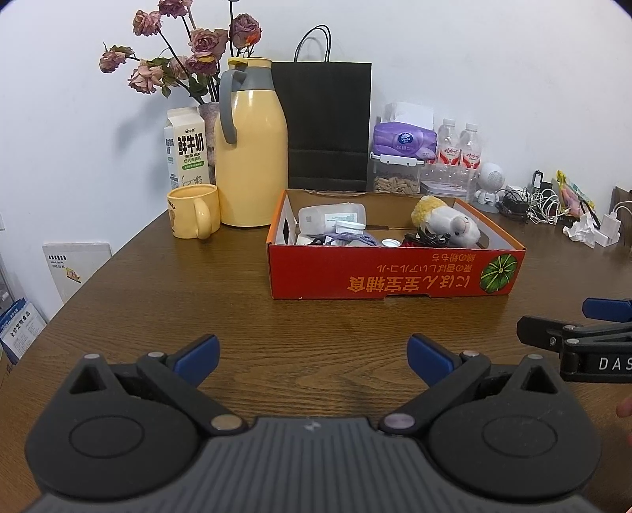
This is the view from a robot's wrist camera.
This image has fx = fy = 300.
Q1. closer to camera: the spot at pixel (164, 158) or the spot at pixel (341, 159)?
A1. spot at pixel (341, 159)

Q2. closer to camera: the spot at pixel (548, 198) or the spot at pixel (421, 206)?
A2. spot at pixel (421, 206)

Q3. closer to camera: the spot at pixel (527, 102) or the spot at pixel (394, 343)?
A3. spot at pixel (394, 343)

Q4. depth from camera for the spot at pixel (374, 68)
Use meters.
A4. 0.596

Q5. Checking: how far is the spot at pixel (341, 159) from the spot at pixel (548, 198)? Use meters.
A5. 0.608

